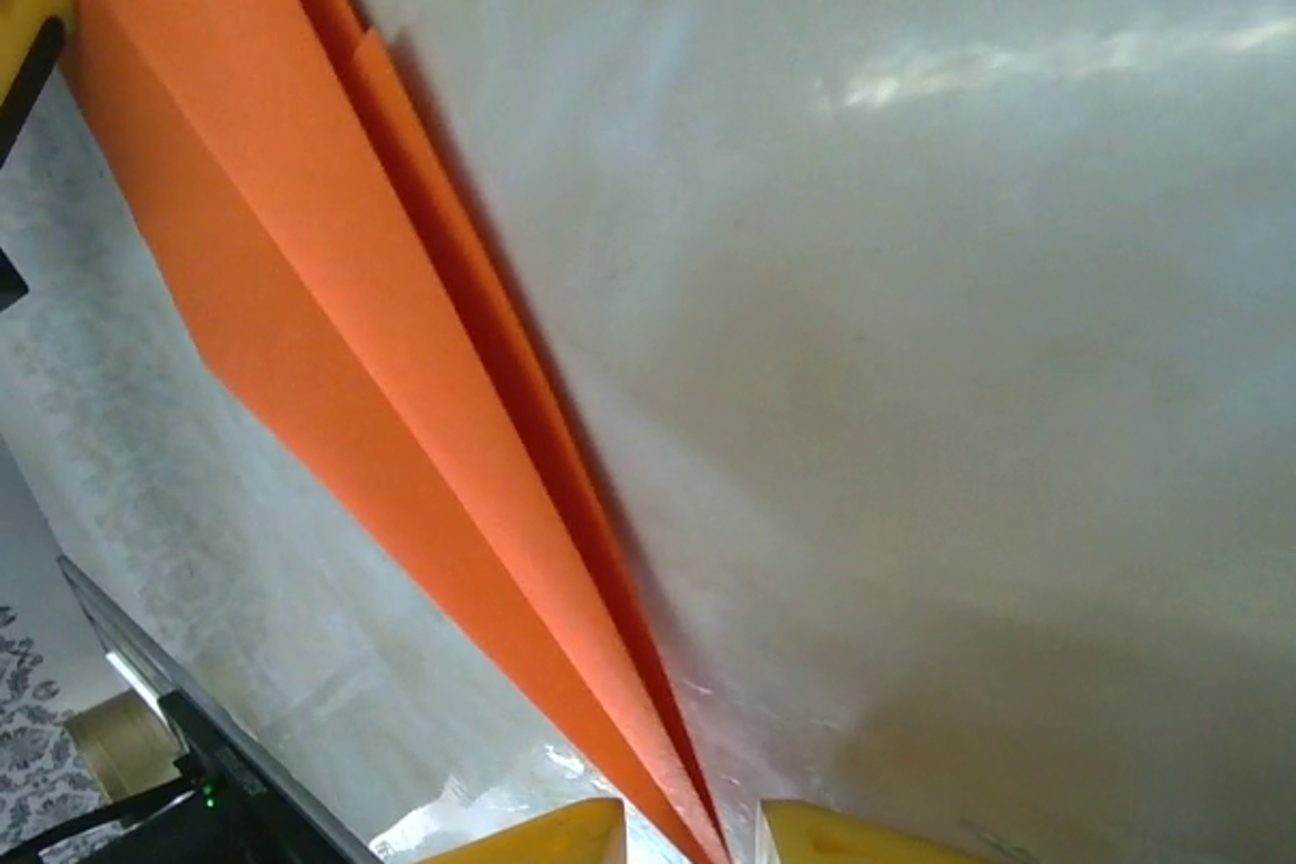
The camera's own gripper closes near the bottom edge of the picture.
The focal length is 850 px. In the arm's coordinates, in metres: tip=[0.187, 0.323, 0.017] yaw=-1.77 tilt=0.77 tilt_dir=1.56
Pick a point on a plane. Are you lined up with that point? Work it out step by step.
Plane: pixel (387, 384)
Spot straight below the gripper: (711, 822)
Offset right in the picture ≈ -0.057 m
Offset up in the picture ≈ 0.036 m
Picture right, in the arm's axes = (cos(yaw), sin(yaw)) = (cos(-1.77), sin(-1.77)) = (-0.198, -0.980)
Picture up, in the arm's axes = (-sin(yaw), cos(yaw)) = (0.980, -0.198)
Move = offset right · picture right + offset up · picture up = -0.057 · (-0.198, -0.980) + 0.036 · (0.980, -0.198) = (0.047, 0.049) m
Target = tip + move = (0.187, 0.323) + (0.047, 0.049) = (0.234, 0.372) m
Length of the move = √(0.047² + 0.049²) = 0.068 m
Lined up (within 0.02 m)? 0.068 ≥ 0.02, so no
